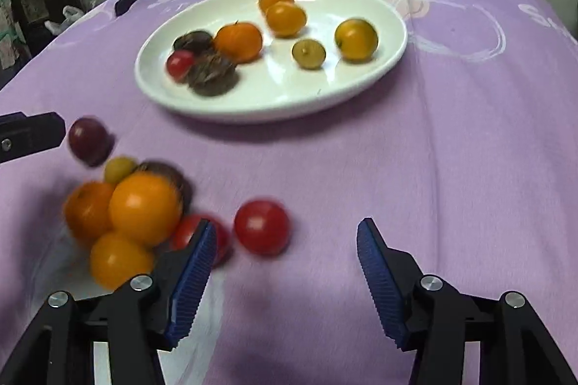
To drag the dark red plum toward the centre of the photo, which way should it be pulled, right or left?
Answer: Right
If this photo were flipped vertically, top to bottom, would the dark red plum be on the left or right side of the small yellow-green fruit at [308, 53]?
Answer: Left
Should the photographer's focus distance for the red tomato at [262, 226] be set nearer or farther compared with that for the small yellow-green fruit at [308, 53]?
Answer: Nearer
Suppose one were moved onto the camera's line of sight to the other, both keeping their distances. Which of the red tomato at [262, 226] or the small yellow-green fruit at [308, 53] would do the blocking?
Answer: The red tomato
